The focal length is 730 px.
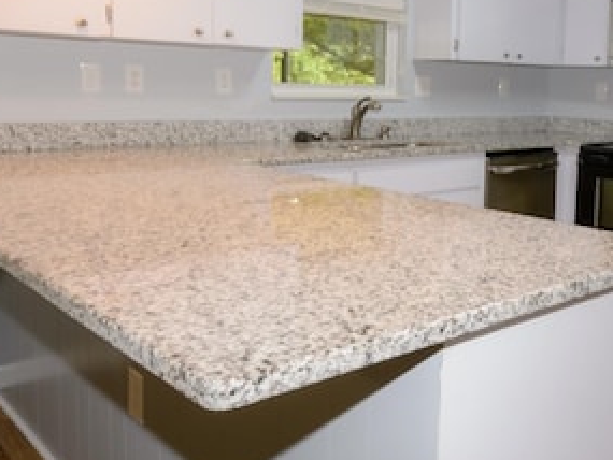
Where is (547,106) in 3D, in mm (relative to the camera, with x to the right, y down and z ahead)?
(1666, -852, 4797)

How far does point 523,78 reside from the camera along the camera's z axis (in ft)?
15.3

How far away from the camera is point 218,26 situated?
3.07m

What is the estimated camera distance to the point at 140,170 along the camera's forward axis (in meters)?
2.34

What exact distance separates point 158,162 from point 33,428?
957 millimetres

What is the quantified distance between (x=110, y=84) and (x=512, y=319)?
2.48 meters

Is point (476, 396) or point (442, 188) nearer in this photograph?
point (476, 396)

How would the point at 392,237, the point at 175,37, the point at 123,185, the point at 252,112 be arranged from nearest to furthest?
1. the point at 392,237
2. the point at 123,185
3. the point at 175,37
4. the point at 252,112

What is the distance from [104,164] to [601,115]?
3.24 meters

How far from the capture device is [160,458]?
1.82 m

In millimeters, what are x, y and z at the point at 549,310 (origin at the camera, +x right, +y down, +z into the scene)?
(375, 127, 1095)

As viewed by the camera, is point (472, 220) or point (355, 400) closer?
point (355, 400)

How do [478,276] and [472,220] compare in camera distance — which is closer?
[478,276]

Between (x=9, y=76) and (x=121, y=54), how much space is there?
16.3 inches

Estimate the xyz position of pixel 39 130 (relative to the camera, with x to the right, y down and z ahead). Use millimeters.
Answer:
(-991, -394, 2990)

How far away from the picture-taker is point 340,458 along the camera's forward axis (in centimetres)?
120

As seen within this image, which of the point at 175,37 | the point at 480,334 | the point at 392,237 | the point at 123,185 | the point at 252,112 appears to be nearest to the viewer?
the point at 480,334

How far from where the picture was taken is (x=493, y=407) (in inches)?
41.2

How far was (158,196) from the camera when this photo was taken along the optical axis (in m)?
1.80

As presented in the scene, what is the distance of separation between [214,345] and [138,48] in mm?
2575

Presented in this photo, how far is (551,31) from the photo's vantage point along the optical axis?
424cm

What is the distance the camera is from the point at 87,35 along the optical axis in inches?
110

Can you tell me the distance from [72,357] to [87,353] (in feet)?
0.47
